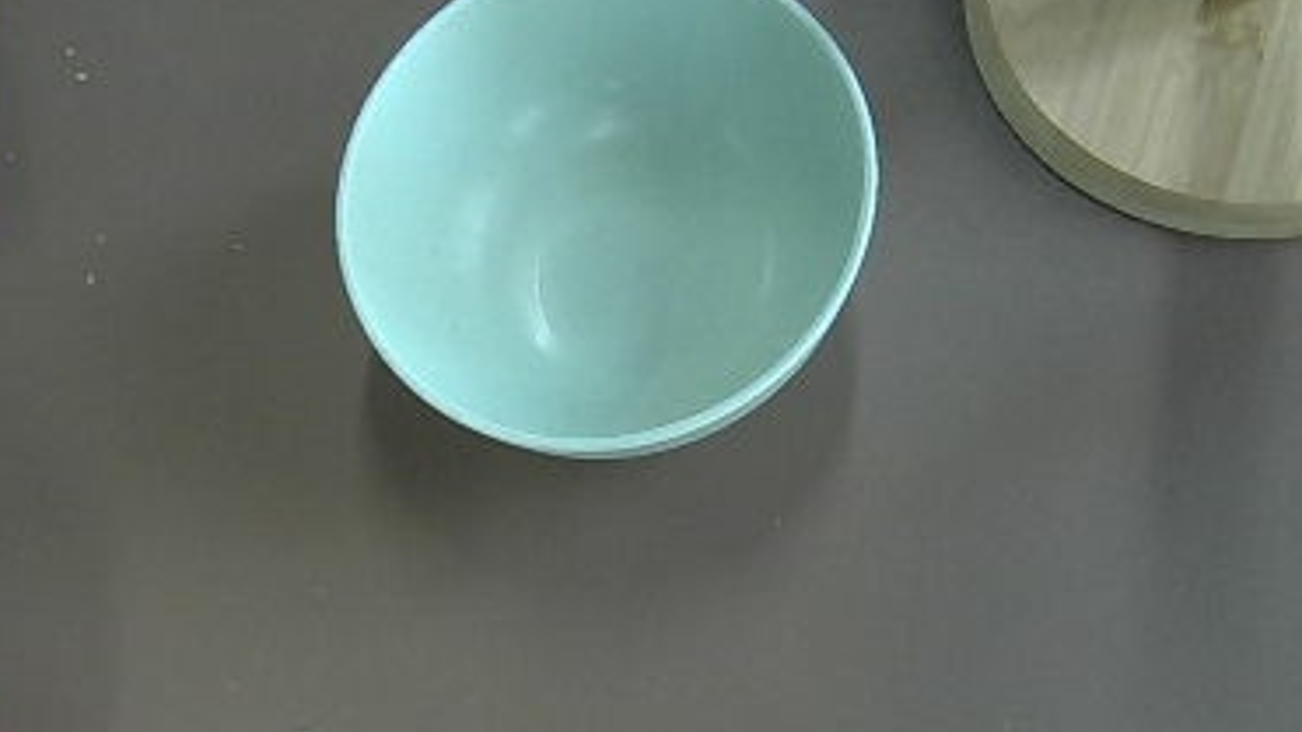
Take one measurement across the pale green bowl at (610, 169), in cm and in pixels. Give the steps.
Real size: about 13.4 cm
Edges: (337, 199), (873, 199)
Size in pixels = 873 - 337 = 536 px
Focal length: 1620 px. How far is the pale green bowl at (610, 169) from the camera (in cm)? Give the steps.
Distance = focal length * real size / size in pixels = 1620 * 13.4 / 536 = 40.5 cm
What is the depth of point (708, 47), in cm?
42.1
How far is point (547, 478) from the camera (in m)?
0.444
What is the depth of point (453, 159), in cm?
43.4
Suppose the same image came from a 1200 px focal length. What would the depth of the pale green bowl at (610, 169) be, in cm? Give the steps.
Distance = focal length * real size / size in pixels = 1200 * 13.4 / 536 = 30.0 cm
